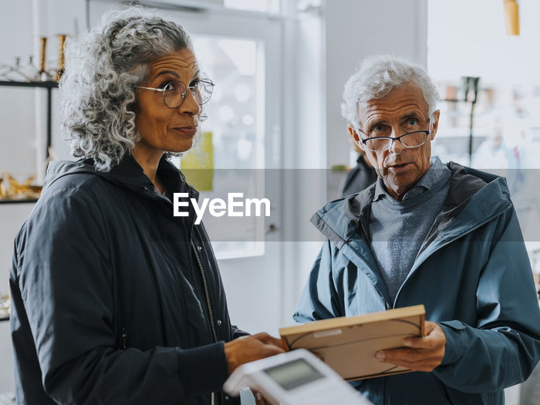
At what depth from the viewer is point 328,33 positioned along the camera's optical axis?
13.8 ft

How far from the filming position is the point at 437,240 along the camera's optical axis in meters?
1.60

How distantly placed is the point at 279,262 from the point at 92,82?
114 inches

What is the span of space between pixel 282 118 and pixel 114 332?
9.95ft

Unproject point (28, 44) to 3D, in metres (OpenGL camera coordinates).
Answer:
(-0.99, 0.64, -3.24)

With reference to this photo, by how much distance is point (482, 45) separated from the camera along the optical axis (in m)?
5.20

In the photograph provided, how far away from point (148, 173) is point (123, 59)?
0.24 meters

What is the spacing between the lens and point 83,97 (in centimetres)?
159

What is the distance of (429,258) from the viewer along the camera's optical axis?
1.61m

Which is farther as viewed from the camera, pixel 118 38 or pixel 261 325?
pixel 261 325

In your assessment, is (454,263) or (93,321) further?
(454,263)

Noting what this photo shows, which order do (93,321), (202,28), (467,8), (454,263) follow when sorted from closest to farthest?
(93,321) → (454,263) → (202,28) → (467,8)

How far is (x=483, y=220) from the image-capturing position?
5.23ft

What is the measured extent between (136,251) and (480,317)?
28.2 inches

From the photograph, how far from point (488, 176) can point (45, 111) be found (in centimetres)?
206

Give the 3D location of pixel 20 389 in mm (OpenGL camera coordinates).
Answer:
(-467, -352, -1486)

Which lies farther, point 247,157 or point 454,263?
point 247,157

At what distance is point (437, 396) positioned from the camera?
1583 mm

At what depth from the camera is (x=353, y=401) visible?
750 millimetres

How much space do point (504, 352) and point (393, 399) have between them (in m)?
0.26

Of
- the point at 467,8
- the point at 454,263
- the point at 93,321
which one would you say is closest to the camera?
the point at 93,321

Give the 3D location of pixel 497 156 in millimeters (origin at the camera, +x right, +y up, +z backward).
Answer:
(1546, 309, -5266)

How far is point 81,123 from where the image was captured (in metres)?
1.58
